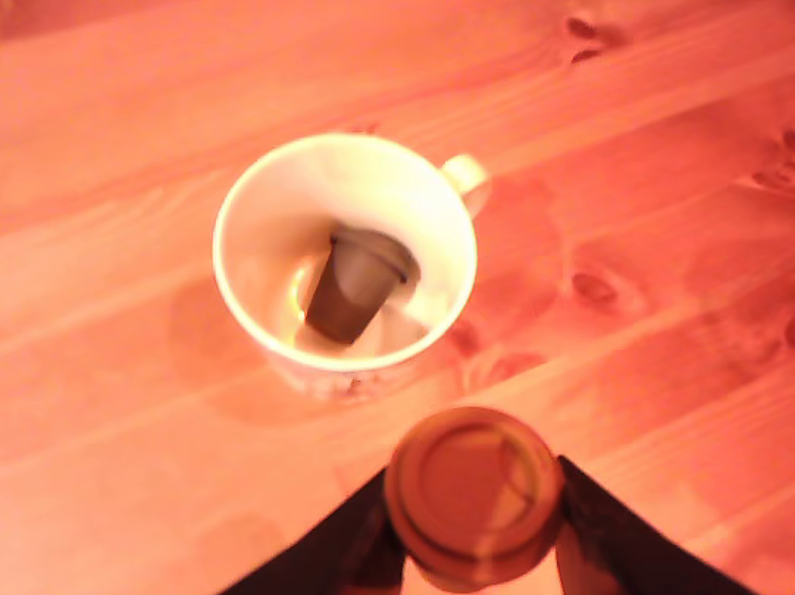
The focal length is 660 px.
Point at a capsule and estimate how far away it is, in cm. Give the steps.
Location: (476, 492)
Endpoints: (436, 414), (517, 577)
Size in pixels = √((517 − 436)² + (577 − 414)²) = 182 px
Actual size ≈ 2.9 cm
Depth = focal length × actual size ÷ size in pixels = 660 × 2.9 ÷ 182 = 10.5 cm
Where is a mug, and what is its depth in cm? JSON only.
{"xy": [259, 194], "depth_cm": 22.1}
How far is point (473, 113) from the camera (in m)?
0.331
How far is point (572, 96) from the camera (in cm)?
34.4
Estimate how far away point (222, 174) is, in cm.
29.9
